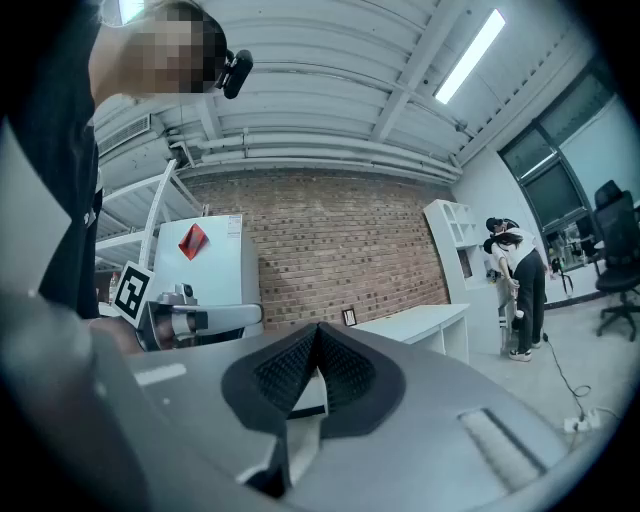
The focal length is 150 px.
[request] What is the true 3D distance from the surface at (426, 231) to the surface at (459, 260)? I need it in feet. Answer in JSON.
[reply] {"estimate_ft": 2.0}
[request] Checking: how far is the surface at (341, 244) from the surface at (440, 275)? I need it in feet. Answer in JSON.
[reply] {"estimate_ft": 4.6}
[request] Find the depth of the surface at (341, 244). I need it in feet. Answer in JSON.
[reply] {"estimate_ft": 4.9}
[request] depth from camera for the surface at (339, 178)
I need it in feet. Answer in JSON.
[reply] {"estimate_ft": 5.9}
[request] Which of the two, the surface at (440, 275) or the surface at (443, 324), is further from the camera? Answer in JSON.
[reply] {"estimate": "surface at (440, 275)"}
[request] how far between the surface at (443, 324) and the surface at (339, 178)
I need it in feet. Answer in JSON.
[reply] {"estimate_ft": 6.0}
[request] Is the camera more than 2 feet away from the surface at (459, 260)? Answer in JSON.
[reply] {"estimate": true}
